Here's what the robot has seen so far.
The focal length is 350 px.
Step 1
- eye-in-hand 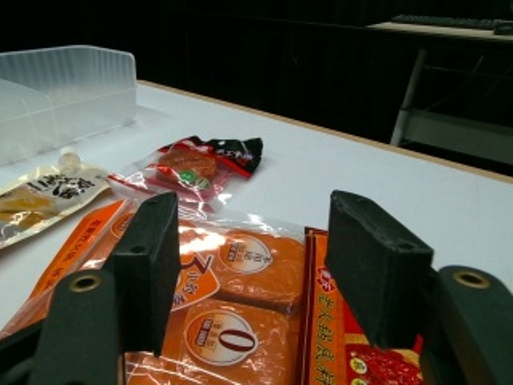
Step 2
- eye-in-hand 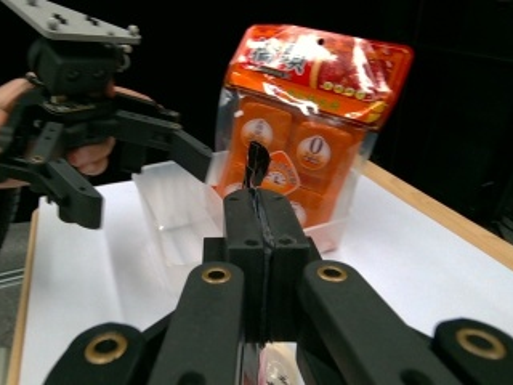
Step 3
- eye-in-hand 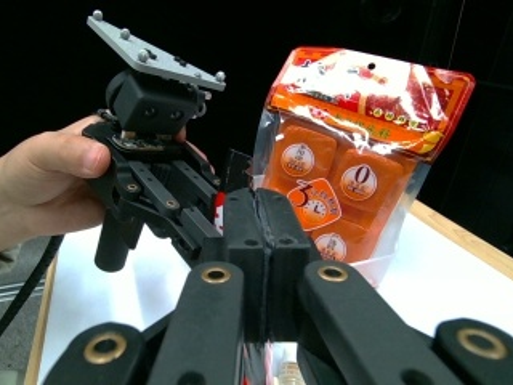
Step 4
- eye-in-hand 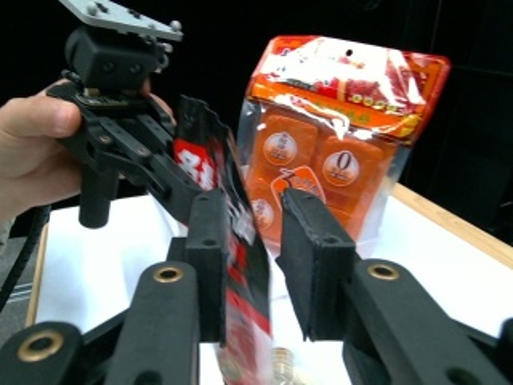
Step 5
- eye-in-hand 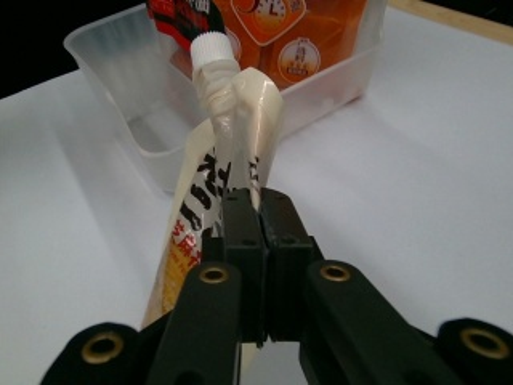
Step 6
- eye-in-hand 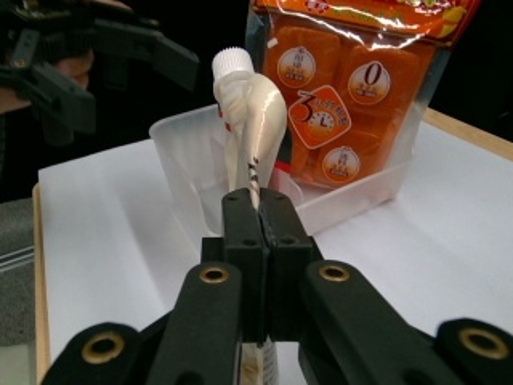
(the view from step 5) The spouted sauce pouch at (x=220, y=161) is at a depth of 5.7 in.
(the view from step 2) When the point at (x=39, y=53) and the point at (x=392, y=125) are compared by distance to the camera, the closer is the point at (x=39, y=53).
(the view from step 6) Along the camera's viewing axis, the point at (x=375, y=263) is 12.2 in out.
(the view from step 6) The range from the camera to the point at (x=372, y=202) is 14.1 in.
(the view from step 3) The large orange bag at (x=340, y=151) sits 14.8 in from the camera.
